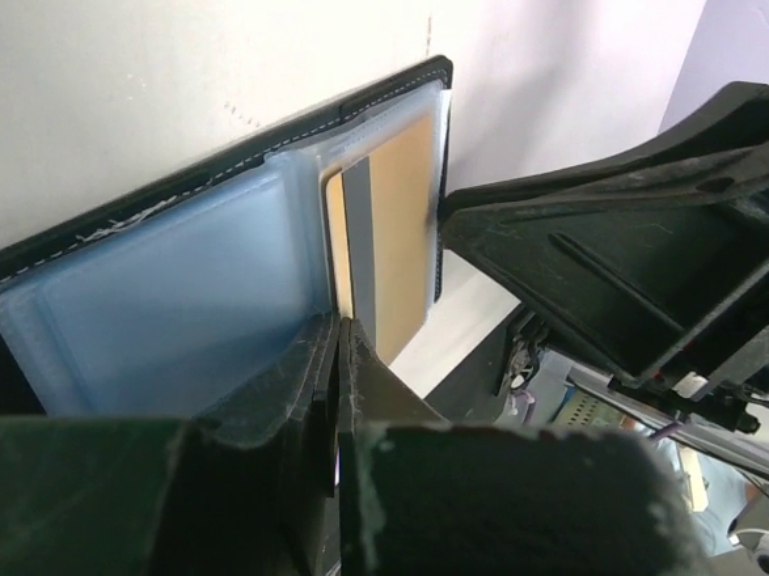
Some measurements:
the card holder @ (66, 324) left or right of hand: left
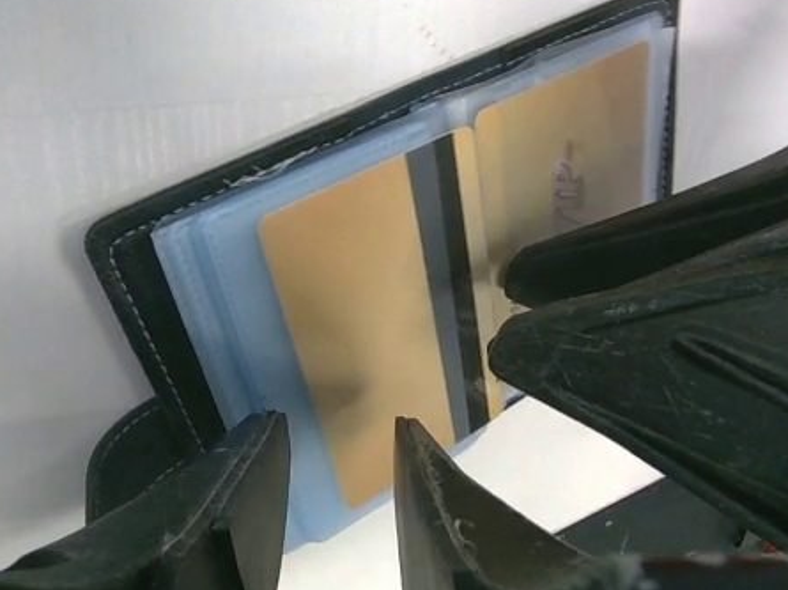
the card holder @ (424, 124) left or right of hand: right
